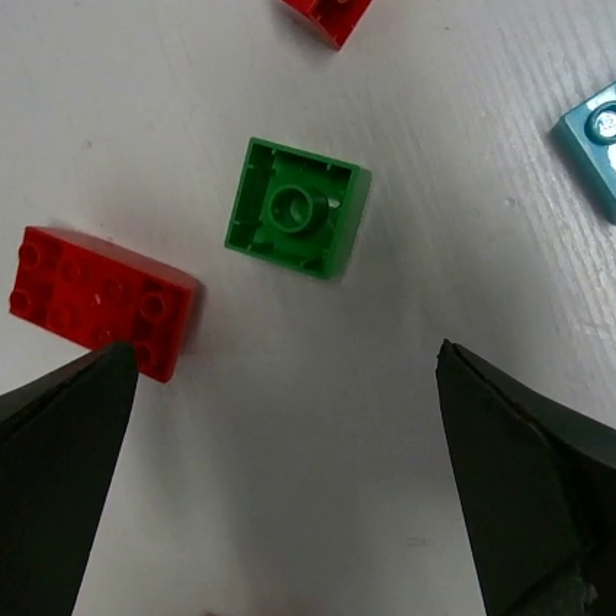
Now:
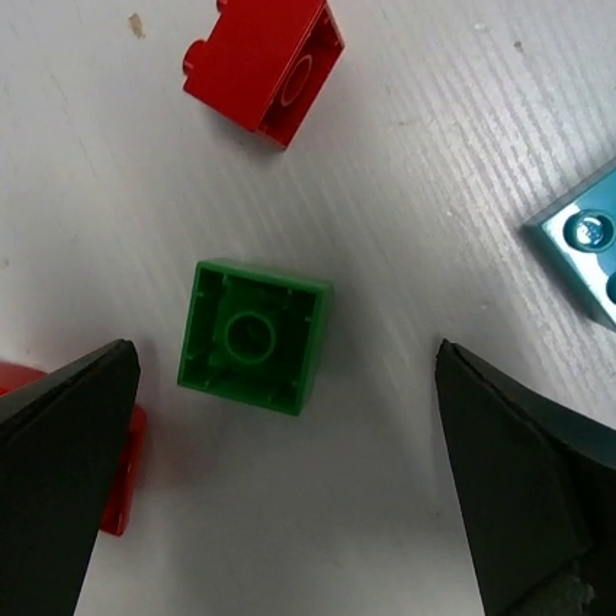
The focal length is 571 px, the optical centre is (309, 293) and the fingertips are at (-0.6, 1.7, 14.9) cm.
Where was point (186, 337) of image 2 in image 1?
[235, 203]
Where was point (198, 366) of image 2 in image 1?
[243, 232]
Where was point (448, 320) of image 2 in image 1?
[473, 212]
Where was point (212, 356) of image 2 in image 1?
[257, 227]
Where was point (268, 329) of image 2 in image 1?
[306, 201]
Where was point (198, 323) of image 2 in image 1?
[247, 192]
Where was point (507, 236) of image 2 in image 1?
[536, 138]
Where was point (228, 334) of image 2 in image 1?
[272, 205]
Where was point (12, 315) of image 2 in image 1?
[90, 192]
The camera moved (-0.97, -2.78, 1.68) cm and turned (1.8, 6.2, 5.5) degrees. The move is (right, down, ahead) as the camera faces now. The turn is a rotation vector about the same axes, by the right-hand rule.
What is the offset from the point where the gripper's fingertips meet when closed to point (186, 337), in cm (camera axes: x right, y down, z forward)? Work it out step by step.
Match in image 1: (235, 203)
Lens distortion: small
Without the rotation = (235, 203) rotated by (-1.8, -6.2, -5.5) degrees = (164, 230)
Shift in y = 230 − 337 = -107 px
Pixels from centre = 230 − 293 = -63 px
Depth = (focal length × move down − pixels from centre × move ahead) ÷ shift = (571 × (-2.78) − (-63) × 1.68) ÷ (-107) = (-1587.38 − (-105.84)) ÷ (-107) = -1481.54 ÷ (-107) = 13.8 cm
Right of the camera = (x − centre x) × depth ÷ focal length = (186 − 309) × 13.8 ÷ 571 = -3.0 cm
Down from the camera = (y − centre y) × depth ÷ focal length = (337 − 293) × 13.8 ÷ 571 = 1.1 cm
Offset = (right, down, depth) − fingertips = (-3.0, 1.1, 13.8) − (-0.6, 1.7, 14.9) = (-2.4, -0.6, -1.1) cm
Between the fingers? maybe
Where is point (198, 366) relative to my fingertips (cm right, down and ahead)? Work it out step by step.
Match in image 1: (243, 232)
Lens distortion: small
Without the rotation = (243, 232) rotated by (-1.8, -6.2, -5.5) degrees = (175, 259)
Shift in y = 259 − 366 = -107 px
Pixels from centre = 259 − 293 = -34 px
Depth = (focal length × move down − pixels from centre × move ahead) ÷ shift = (571 × (-2.78) − (-34) × 1.68) ÷ (-107) = (-1587.38 − (-57.12)) ÷ (-107) = -1530.26 ÷ (-107) = 14.3 cm
Right of the camera = (x − centre x) × depth ÷ focal length = (198 − 309) × 14.3 ÷ 571 = -2.8 cm
Down from the camera = (y − centre y) × depth ÷ focal length = (366 − 293) × 14.3 ÷ 571 = 1.8 cm
Offset = (right, down, depth) − fingertips = (-2.8, 1.8, 14.3) − (-0.6, 1.7, 14.9) = (-2.2, 0.1, -0.6) cm
Between the fingers? maybe
